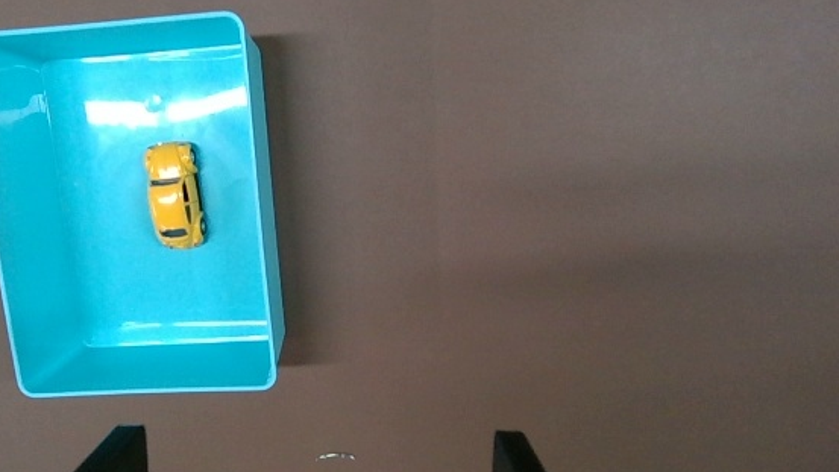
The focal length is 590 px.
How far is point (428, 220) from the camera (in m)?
0.587
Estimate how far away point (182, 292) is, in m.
0.616
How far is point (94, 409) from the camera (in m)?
0.645
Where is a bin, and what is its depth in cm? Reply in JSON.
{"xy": [28, 252], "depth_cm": 54.9}
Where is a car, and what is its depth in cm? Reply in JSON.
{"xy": [175, 193], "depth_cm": 55.9}
